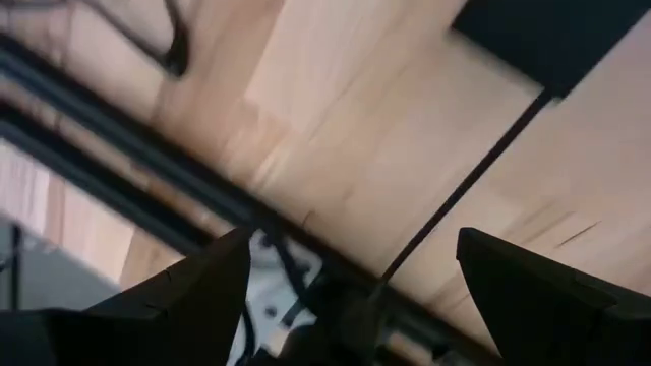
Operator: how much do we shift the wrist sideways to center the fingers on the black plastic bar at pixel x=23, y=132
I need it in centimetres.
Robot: left 23.0 centimetres
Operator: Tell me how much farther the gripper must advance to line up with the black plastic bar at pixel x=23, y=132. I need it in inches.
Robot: 5.4 inches
